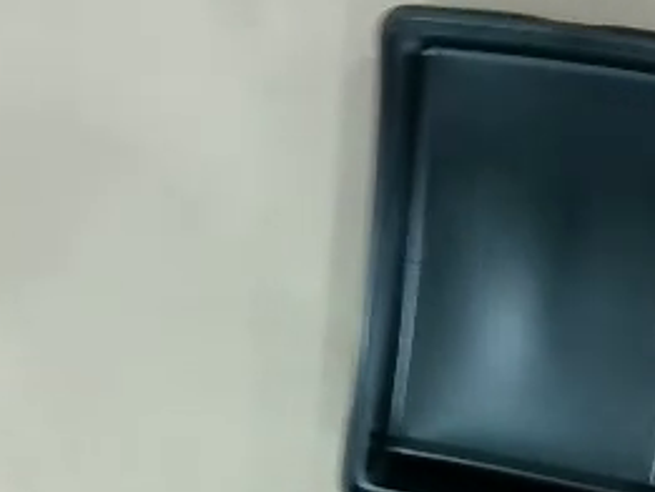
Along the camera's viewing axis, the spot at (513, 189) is 33.0 centimetres out.
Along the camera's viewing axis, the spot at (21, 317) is 40.9 centimetres out.
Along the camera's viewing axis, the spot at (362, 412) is 33.8 centimetres out.
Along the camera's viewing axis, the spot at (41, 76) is 37.4 centimetres out.
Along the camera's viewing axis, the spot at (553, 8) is 30.9 centimetres out.
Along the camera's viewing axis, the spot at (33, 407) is 42.0 centimetres out.
